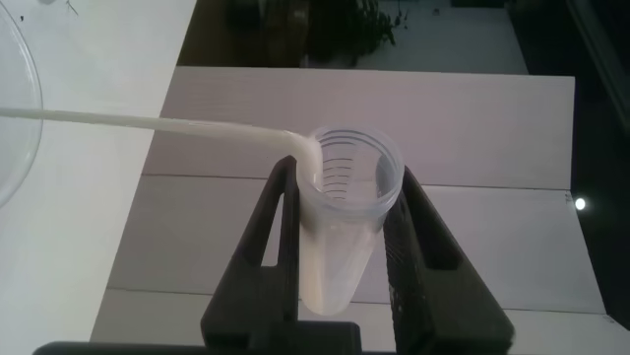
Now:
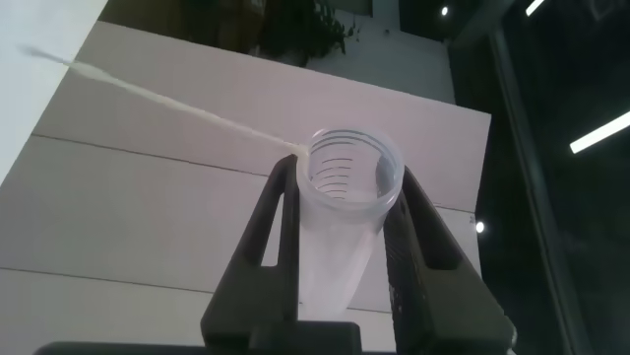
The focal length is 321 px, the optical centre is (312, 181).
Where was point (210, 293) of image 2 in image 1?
hidden
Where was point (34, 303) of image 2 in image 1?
[150, 319]
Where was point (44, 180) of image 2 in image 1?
[144, 212]
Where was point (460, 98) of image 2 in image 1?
[532, 66]
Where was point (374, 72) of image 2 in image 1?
[429, 56]
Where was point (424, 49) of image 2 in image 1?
[482, 21]
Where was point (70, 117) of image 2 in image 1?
[156, 155]
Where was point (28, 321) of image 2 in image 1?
[148, 335]
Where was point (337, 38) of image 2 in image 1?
[384, 31]
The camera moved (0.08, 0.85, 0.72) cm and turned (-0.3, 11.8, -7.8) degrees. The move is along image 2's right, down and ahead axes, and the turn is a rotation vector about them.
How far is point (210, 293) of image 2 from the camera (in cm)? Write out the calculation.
In image 1: hidden, so can't triangulate
Estimated depth ≈ 92.6 cm
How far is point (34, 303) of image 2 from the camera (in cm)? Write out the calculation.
In image 1: (150, 319)
Lens distortion: small
Without the rotation = (150, 319) rotated by (0.3, -11.8, 7.8) degrees = (36, 306)
Disparity in y = 306 - 303 = 3 px, too small to triangulate
Estimated depth ≈ 76.1 cm
